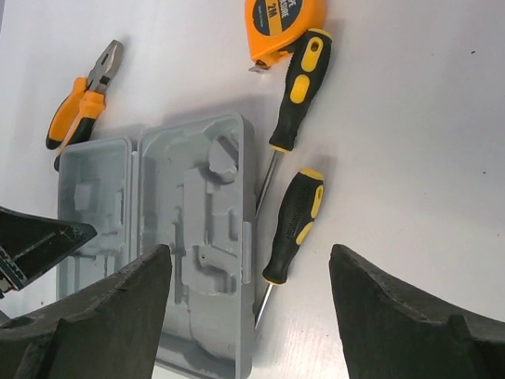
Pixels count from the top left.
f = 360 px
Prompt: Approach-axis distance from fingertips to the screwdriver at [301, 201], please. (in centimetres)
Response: 7.0 cm

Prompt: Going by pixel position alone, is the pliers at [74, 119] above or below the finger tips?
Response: above

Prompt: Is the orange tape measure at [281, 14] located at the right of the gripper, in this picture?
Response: yes

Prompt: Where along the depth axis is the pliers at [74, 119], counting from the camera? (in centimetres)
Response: 40.6 cm

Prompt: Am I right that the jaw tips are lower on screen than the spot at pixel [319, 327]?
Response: no

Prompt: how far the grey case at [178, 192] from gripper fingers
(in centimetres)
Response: 18.7 cm

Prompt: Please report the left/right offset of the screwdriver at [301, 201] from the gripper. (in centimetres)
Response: 3.3 cm to the right

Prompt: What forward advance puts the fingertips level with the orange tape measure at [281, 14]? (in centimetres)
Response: 18.7 cm

